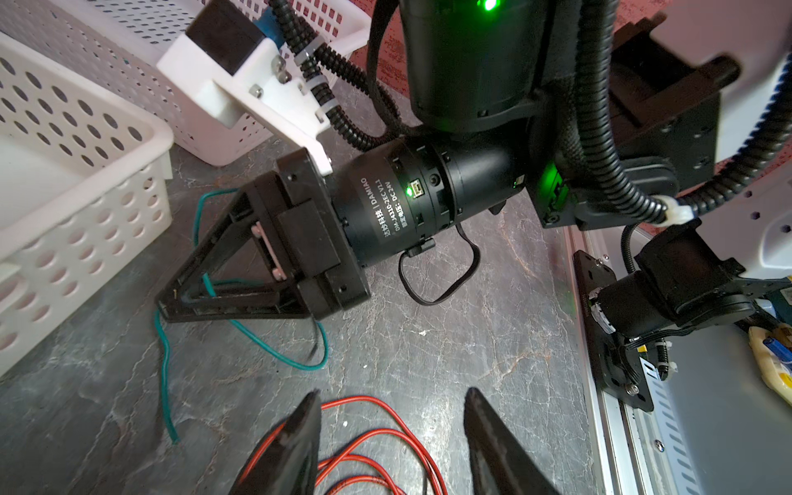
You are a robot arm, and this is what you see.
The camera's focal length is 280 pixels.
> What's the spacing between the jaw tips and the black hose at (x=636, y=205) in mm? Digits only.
115
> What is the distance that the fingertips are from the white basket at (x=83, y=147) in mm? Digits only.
255
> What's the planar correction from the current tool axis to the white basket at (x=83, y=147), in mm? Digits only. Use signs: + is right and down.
[-209, -59]
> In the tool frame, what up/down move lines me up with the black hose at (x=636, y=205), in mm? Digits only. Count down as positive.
-53
